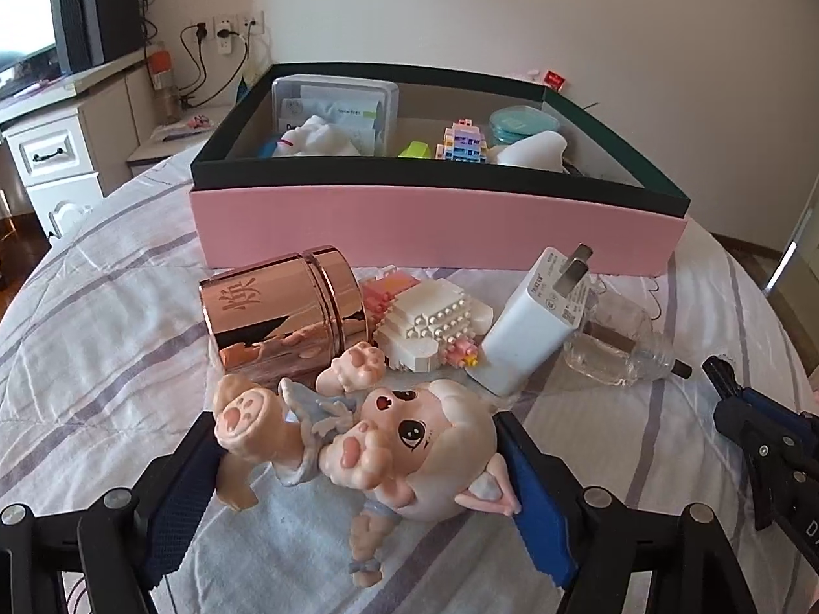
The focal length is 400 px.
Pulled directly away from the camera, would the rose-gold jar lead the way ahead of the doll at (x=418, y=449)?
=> Yes.
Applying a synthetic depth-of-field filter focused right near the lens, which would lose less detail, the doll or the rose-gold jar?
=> The doll.
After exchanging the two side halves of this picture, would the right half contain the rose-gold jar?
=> Yes.
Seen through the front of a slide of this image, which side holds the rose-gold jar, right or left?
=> Left.
